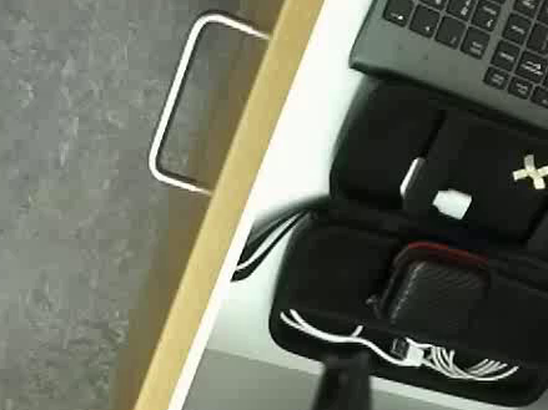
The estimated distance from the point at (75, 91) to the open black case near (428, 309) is 84.0cm.
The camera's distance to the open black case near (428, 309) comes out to 62.2cm.
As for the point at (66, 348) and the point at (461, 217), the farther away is the point at (66, 348).
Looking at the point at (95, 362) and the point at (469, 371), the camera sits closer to the point at (469, 371).
